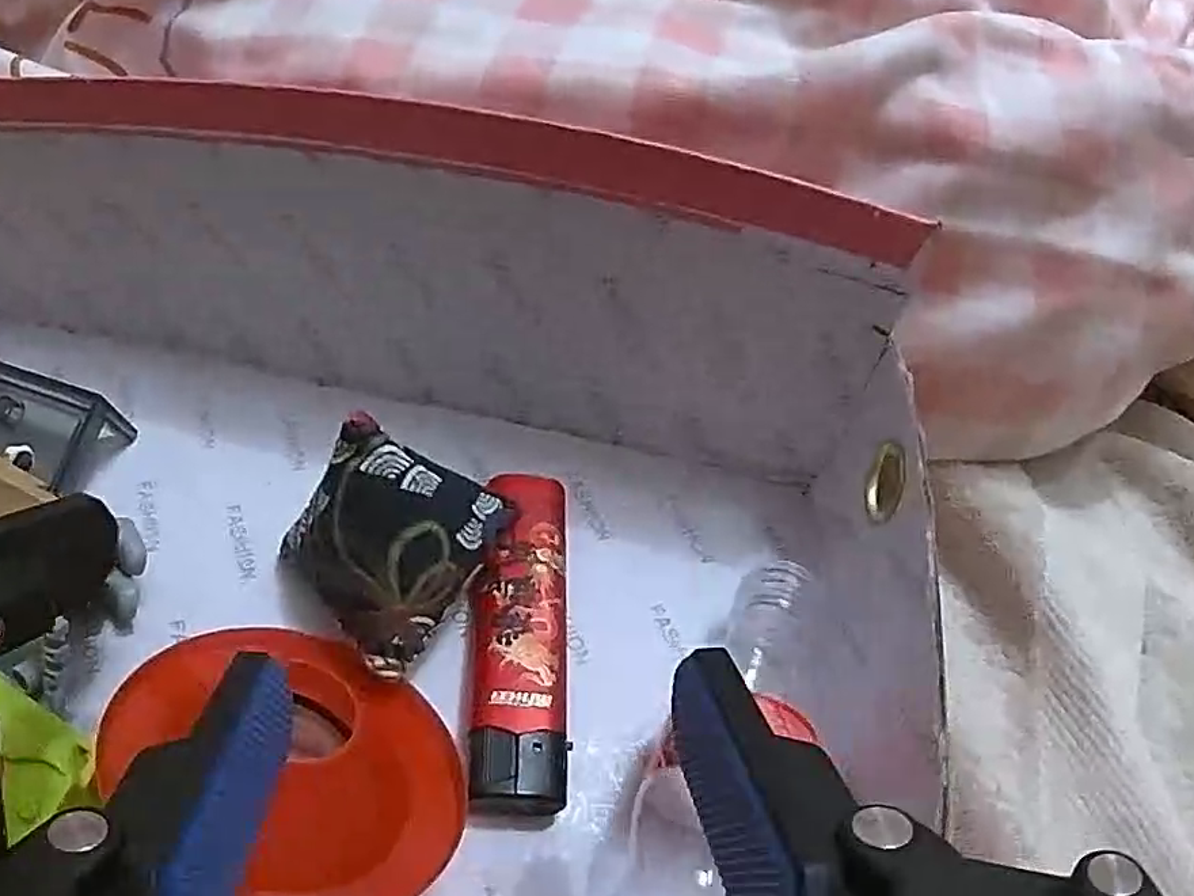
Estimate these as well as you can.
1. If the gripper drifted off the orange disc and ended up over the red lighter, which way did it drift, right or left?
Right
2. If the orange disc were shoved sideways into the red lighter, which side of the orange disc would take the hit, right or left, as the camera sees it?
Right
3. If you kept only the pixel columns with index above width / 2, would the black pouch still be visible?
No
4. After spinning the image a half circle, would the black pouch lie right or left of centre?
Right
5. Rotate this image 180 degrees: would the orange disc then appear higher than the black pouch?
Yes
